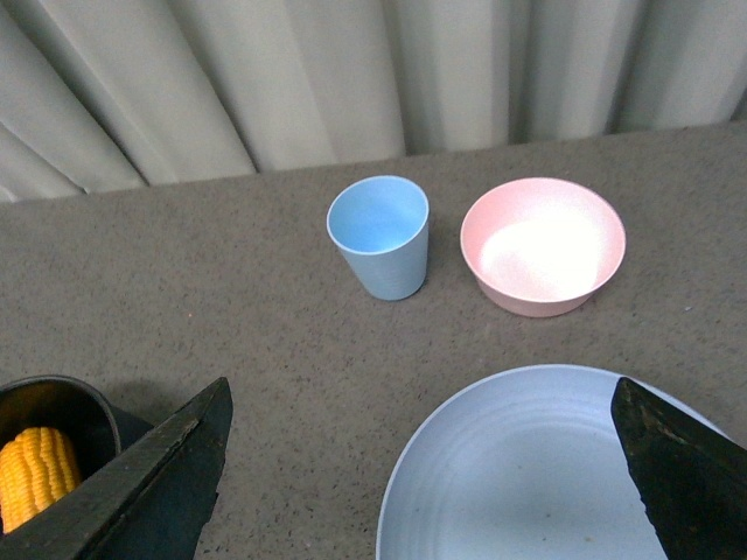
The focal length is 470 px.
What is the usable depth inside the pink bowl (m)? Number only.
0.04
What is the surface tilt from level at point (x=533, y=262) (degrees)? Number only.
1
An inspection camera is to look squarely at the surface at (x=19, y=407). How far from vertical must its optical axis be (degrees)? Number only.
88
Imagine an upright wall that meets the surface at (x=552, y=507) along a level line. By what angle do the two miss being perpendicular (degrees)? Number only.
2
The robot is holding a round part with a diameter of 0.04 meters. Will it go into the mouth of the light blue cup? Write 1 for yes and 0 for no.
1
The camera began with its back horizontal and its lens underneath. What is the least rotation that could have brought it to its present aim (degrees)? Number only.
37
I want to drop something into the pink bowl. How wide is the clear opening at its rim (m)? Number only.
0.11
